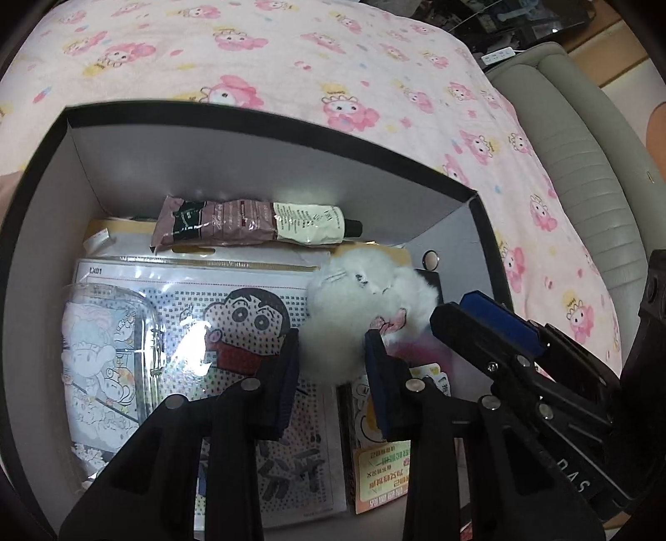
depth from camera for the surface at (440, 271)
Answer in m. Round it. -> ~0.22 m
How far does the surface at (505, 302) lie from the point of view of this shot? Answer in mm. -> ~155 mm
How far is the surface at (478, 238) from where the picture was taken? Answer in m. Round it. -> ~0.18 m
